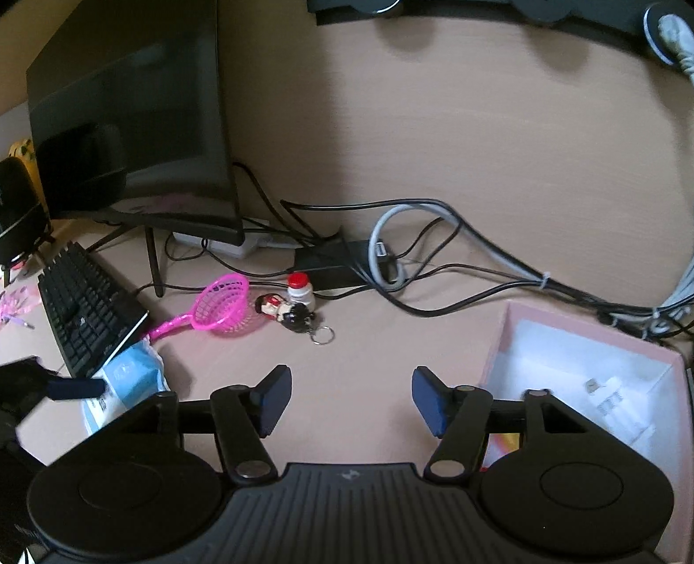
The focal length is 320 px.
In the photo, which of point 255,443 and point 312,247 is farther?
point 312,247

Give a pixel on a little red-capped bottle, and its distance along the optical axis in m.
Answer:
(300, 288), 0.306 m

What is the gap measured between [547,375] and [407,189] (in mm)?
220

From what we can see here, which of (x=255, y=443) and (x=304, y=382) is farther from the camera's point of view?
(x=304, y=382)

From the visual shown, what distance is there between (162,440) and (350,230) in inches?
13.05

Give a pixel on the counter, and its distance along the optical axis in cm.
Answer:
(390, 357), 27.4 cm

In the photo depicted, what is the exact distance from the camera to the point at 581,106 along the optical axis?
19.5 cm

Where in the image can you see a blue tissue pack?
(125, 380)

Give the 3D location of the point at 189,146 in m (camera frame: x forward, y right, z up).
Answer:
(0.248, -0.135, 0.120)

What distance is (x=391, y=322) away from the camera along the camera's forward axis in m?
0.30

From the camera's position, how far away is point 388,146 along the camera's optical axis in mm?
310

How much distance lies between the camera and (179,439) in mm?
63

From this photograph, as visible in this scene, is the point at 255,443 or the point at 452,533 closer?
the point at 452,533

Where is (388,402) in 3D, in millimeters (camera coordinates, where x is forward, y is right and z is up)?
(239, 32, -91)

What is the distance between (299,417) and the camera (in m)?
0.23

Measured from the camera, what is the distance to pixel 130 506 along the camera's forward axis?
39mm

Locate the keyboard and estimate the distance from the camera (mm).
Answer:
[88,305], 309 mm

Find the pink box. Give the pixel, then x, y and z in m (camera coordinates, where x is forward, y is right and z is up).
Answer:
(579, 322), at (0.206, 0.177, -0.027)

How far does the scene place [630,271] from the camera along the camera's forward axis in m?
0.23

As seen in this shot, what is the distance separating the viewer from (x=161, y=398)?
0.08 m

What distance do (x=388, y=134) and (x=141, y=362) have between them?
1.025 ft

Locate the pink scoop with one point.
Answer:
[223, 305]

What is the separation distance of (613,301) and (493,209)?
162 millimetres
